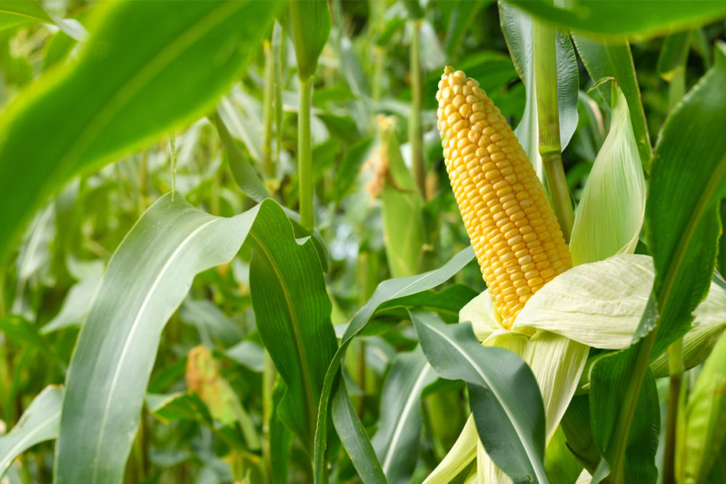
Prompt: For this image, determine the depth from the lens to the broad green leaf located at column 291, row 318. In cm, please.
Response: 57.6 cm.

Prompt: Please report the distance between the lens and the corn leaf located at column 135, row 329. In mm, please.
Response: 428 mm.

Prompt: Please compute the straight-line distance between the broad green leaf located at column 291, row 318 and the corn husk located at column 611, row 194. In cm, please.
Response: 25.9 cm.

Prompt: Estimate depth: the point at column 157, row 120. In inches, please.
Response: 11.9 in.

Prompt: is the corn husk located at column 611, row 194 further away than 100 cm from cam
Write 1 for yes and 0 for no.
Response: 0

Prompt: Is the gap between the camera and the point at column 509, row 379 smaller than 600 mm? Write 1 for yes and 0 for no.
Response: 1

